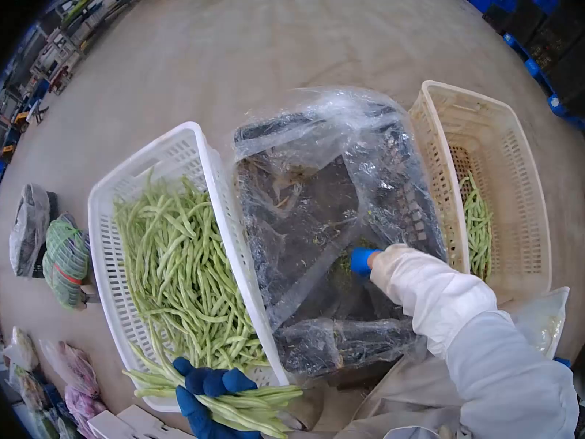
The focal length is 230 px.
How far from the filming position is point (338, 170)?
554 millimetres

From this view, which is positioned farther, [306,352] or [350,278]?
[350,278]

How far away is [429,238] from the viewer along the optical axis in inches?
14.93

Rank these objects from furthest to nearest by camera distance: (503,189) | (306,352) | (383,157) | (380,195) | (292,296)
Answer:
(503,189), (380,195), (383,157), (292,296), (306,352)

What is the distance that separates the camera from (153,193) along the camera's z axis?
22.47 inches

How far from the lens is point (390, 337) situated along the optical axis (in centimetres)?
34.6

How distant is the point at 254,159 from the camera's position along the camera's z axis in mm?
442

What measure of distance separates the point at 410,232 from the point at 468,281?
248 mm

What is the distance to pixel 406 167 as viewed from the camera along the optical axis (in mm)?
411

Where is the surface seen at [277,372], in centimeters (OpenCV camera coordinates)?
(-3.1, 26.6, 32.9)

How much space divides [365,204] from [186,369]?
1.587 feet

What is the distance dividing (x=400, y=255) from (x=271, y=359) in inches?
11.48

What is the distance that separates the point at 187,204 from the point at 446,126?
2.849 ft

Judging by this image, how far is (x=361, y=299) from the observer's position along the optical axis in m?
0.573

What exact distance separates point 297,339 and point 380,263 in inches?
8.09

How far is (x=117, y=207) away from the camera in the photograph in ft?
1.638

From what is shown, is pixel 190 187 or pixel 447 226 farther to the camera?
pixel 190 187

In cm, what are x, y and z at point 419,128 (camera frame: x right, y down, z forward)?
(33.6, -25.3, 50.3)

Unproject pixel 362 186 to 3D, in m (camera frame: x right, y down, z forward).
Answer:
(0.161, -0.079, 0.506)

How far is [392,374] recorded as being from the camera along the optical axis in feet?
1.348

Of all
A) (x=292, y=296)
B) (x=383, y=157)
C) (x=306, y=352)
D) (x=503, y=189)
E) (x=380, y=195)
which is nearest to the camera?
(x=306, y=352)

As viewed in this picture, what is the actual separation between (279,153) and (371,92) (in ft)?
0.842

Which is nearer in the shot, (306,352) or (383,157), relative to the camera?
(306,352)
